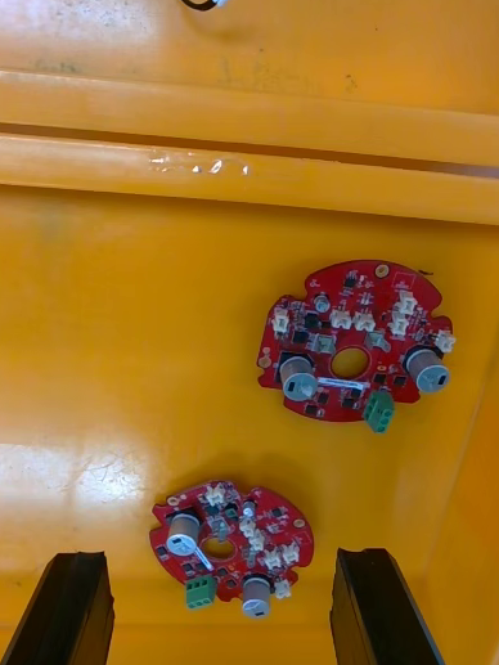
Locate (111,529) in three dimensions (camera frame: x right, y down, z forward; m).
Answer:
(-0.078, 0.111, 0.283)

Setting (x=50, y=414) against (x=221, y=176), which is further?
(x=50, y=414)

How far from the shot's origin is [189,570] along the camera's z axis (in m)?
0.291

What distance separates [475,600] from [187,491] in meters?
0.168

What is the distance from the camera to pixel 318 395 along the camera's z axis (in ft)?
0.850

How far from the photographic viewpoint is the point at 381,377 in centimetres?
25.6

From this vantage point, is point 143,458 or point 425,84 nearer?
point 425,84

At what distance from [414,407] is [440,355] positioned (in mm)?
40

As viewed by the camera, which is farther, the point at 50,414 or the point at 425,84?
the point at 50,414

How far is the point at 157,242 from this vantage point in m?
0.226

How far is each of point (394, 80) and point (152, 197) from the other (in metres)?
0.113

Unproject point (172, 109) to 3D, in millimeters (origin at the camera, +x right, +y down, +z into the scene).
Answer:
(-23, -67, 149)

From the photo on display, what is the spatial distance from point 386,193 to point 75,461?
203 mm

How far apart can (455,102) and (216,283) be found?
5.11 inches

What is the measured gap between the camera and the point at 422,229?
0.238 metres

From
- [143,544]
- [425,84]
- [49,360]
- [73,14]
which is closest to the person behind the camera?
[73,14]

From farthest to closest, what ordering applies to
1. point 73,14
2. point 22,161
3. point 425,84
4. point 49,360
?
1. point 49,360
2. point 425,84
3. point 73,14
4. point 22,161

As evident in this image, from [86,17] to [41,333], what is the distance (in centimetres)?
13.6

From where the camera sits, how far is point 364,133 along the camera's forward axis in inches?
6.24

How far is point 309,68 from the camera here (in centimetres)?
20.7

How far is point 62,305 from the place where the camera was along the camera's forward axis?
0.232 m

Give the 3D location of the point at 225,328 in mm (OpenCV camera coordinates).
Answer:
(-12, -2, 245)

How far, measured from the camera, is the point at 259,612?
0.955ft
